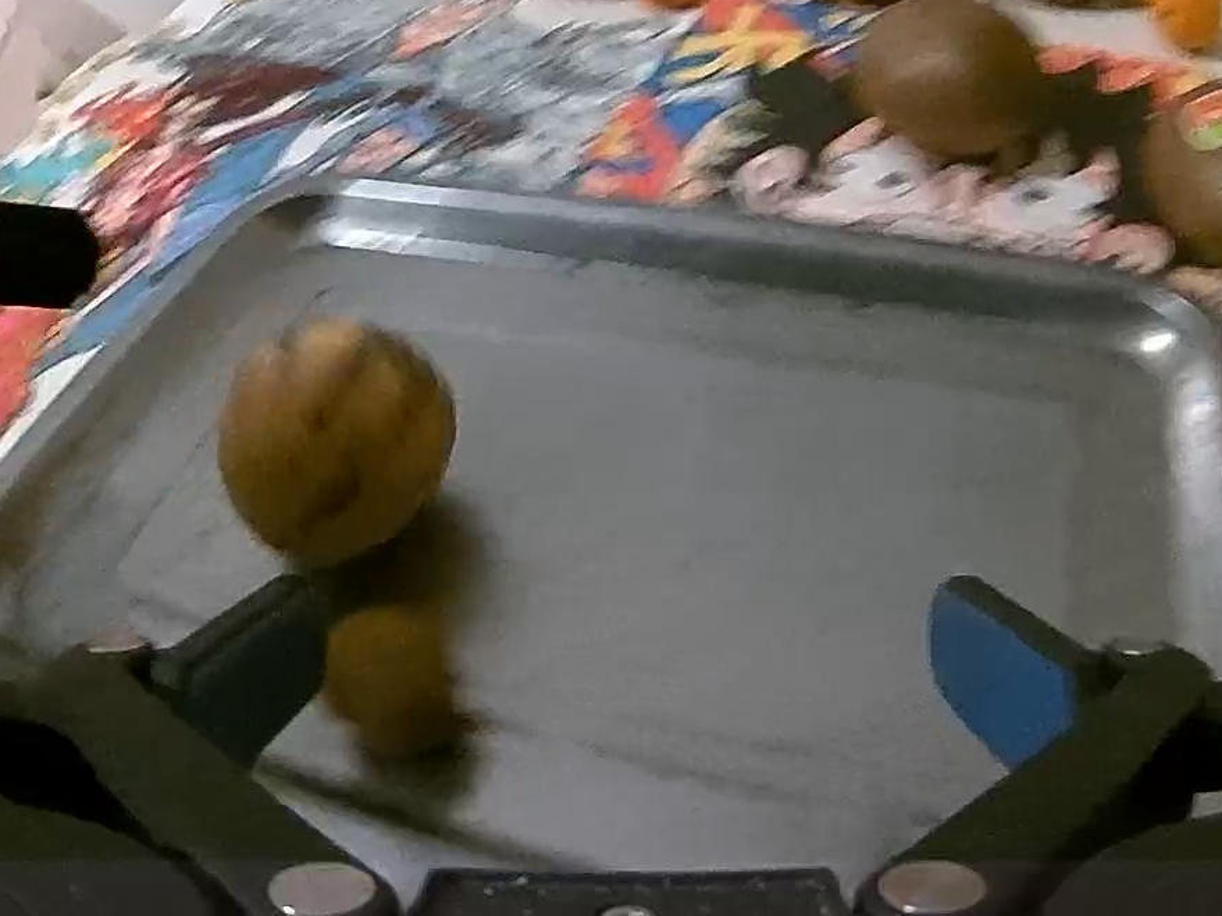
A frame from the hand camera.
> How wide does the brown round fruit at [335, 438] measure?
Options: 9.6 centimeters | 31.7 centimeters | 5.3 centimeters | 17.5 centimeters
5.3 centimeters
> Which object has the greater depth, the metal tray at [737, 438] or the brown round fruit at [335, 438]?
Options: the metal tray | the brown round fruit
the metal tray
